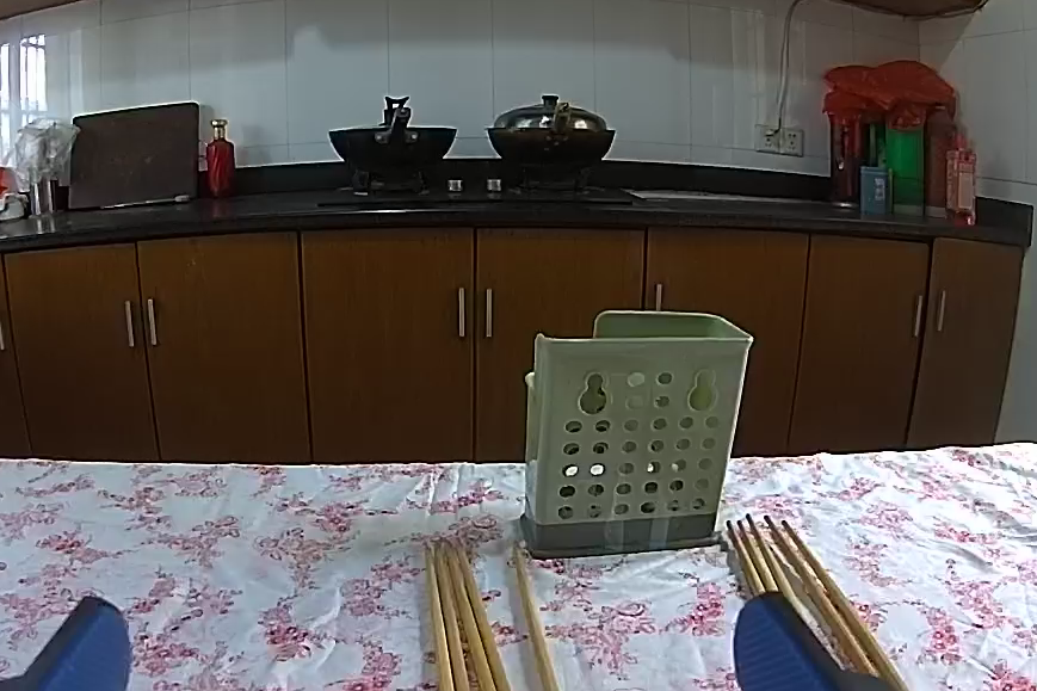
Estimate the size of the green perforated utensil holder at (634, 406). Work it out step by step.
True size: about 14.8 cm
Opposite edges: (632, 551), (640, 312)
Size in pixels = sqrt((640 - 632)^2 + (551 - 312)^2) = 239 px
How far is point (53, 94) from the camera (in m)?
1.868
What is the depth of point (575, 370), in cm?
39.2
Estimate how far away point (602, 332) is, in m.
0.445
